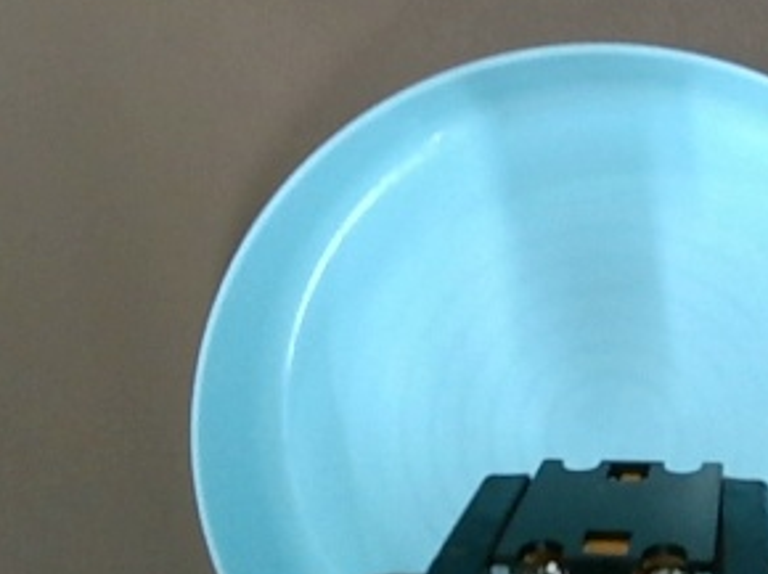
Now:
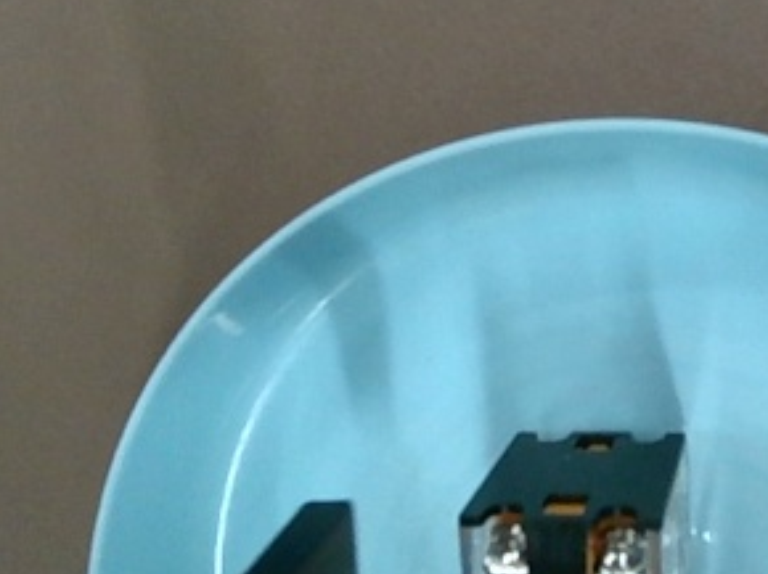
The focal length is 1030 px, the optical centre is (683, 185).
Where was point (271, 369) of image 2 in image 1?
[333, 232]
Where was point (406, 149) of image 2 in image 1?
[436, 69]
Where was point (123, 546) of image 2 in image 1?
[218, 364]
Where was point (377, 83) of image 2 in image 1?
[415, 19]
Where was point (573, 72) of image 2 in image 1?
[565, 14]
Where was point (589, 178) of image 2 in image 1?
[578, 91]
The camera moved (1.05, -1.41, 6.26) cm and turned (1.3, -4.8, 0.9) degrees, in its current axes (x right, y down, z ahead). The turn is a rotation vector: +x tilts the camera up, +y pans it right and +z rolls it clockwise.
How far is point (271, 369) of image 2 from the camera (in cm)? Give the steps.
Match in image 1: (333, 232)
Lens distortion: small
Corrected for the turn = (333, 232) rotated by (-1.3, 4.8, -0.9) degrees = (427, 259)
Parallax in x = 427 - 271 = 156 px
Pixels from centre = 427 - 683 = -256 px
Depth = (focal length * move right - pixels from centre * move ahead) / parallax = (1030 * 1.05 - (-256) * 6.26) / 156 = (1081.5 - (-1602.56)) / 156 = 2684.06 / 156 = 17.2 cm
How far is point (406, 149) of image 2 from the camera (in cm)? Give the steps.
Match in image 1: (436, 69)
Lens distortion: small
Corrected for the turn = (436, 69) rotated by (-1.3, 4.8, -0.9) degrees = (525, 97)
Parallax in x = 525 - 406 = 119 px
Pixels from centre = 525 - 683 = -158 px
Depth = (focal length * move right - pixels from centre * move ahead) / parallax = (1030 * 1.05 - (-158) * 6.26) / 119 = (1081.5 - (-989.08)) / 119 = 2070.58 / 119 = 17.4 cm
